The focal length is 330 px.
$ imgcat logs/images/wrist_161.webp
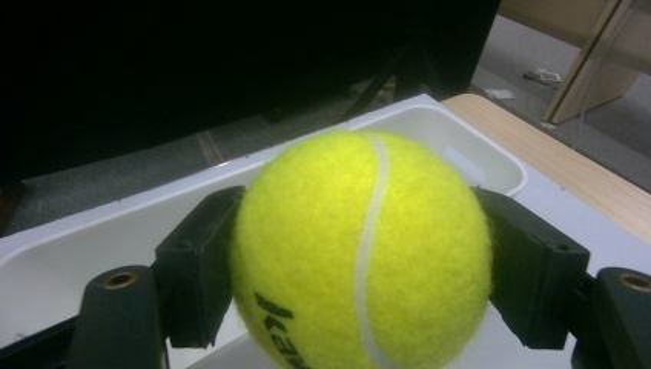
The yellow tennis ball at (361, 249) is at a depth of 0.063 m.
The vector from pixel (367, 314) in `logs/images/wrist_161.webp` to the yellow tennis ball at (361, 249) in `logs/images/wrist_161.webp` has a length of 0.012 m.
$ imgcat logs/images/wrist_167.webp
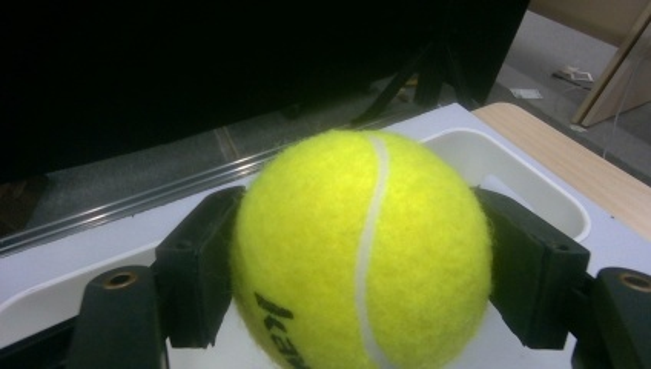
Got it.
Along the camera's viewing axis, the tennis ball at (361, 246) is 0.063 m out.
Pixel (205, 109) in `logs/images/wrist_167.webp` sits 1.122 m from the camera.
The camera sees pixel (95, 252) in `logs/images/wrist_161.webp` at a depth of 0.178 m.
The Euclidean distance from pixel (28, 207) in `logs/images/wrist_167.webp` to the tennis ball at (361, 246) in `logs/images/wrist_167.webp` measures 1.431 m.
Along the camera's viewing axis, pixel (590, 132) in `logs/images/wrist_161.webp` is 1.470 m out.
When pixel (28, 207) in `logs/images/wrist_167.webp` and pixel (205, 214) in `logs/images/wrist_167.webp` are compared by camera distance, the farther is pixel (28, 207) in `logs/images/wrist_167.webp`.
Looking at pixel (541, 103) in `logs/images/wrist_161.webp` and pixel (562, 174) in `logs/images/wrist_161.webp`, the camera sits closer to pixel (562, 174) in `logs/images/wrist_161.webp`.
